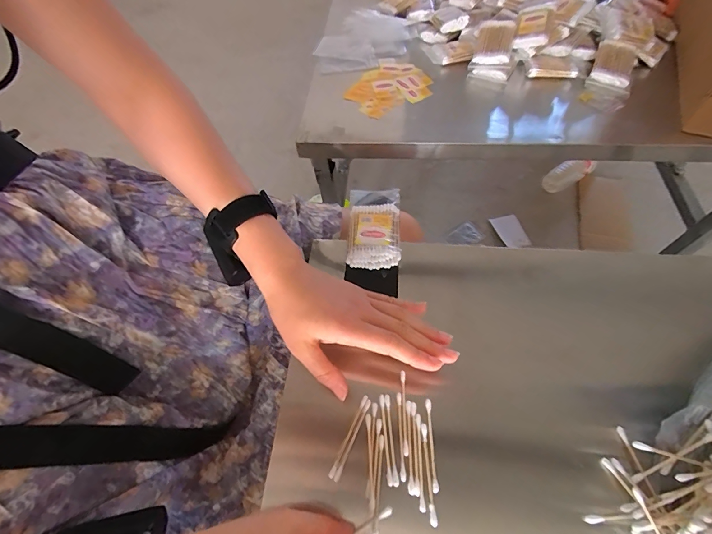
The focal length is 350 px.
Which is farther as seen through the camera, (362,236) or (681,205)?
(681,205)

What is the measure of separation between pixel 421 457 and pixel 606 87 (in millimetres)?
627

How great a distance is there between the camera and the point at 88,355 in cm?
32.2

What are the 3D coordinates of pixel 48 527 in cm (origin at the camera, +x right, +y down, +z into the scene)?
(-23.7, 20.1, 26.9)

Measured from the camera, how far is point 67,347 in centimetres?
30.5

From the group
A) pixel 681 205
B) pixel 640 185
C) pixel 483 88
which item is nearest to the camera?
pixel 483 88

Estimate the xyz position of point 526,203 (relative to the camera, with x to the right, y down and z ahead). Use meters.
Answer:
(0.522, -0.194, 1.063)

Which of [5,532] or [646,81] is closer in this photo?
[5,532]

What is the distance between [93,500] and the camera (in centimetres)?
29.3

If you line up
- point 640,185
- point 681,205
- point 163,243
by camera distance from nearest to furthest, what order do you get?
point 163,243 < point 681,205 < point 640,185

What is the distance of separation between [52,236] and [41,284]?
0.134ft

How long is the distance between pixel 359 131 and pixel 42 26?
0.379 m

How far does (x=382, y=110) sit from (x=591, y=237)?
2.788 feet

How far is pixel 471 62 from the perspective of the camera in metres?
0.591

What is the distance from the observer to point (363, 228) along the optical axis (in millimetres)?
406

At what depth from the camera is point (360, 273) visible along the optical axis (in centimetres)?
39.5

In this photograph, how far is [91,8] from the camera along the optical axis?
0.238m

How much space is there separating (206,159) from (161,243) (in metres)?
0.118

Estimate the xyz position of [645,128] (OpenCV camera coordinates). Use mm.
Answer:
(437, -209, 526)

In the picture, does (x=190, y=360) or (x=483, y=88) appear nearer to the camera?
(x=190, y=360)

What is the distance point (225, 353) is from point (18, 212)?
0.234m

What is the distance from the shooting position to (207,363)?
42.4 centimetres

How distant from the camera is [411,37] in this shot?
66.9 centimetres
